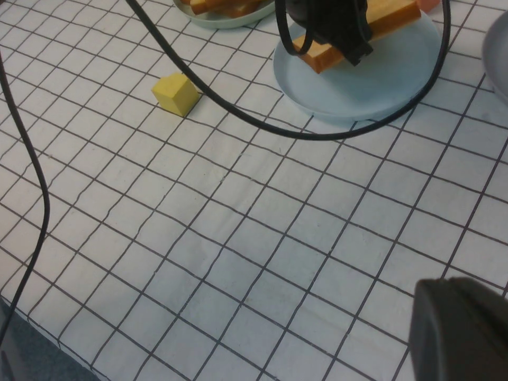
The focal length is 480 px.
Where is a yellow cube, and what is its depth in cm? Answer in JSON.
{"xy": [175, 93], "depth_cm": 55.9}
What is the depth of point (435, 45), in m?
0.525
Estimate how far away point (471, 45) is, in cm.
53.8
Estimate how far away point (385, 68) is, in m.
0.543
